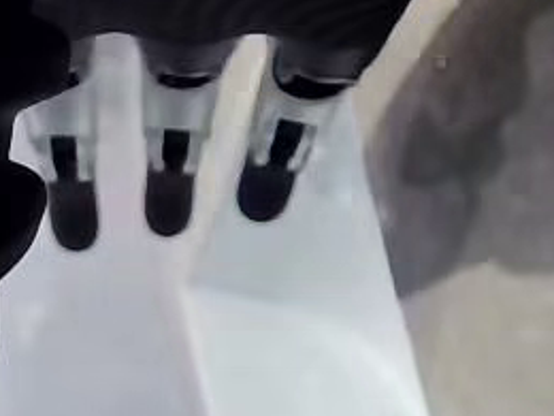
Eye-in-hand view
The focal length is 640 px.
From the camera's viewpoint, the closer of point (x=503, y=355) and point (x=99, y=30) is point (x=99, y=30).
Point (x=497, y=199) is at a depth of 126mm.
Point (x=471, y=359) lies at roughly 119mm from the camera.
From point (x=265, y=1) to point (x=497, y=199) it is 59mm.
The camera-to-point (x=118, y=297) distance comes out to 552mm.
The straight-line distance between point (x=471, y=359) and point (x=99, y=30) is 84mm.
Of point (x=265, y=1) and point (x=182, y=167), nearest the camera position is point (x=265, y=1).
